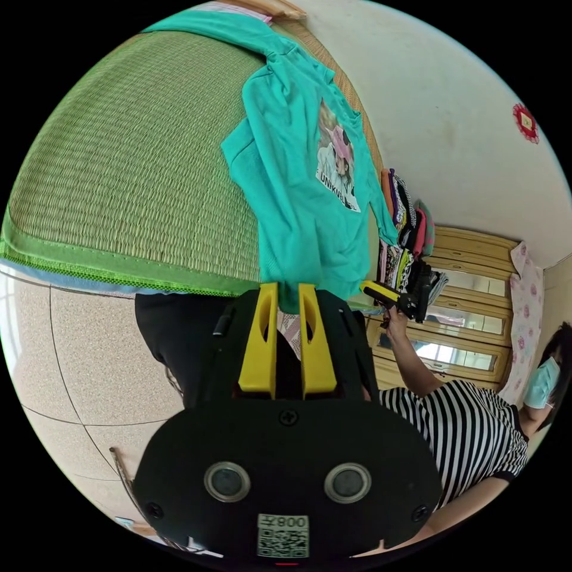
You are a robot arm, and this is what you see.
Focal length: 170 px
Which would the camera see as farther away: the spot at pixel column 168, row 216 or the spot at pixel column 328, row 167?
The spot at pixel column 328, row 167
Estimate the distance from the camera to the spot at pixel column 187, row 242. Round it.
0.15 meters
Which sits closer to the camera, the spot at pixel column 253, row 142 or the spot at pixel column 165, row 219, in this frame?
The spot at pixel column 165, row 219
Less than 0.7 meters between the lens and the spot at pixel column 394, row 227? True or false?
False
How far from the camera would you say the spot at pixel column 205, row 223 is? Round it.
0.16 meters
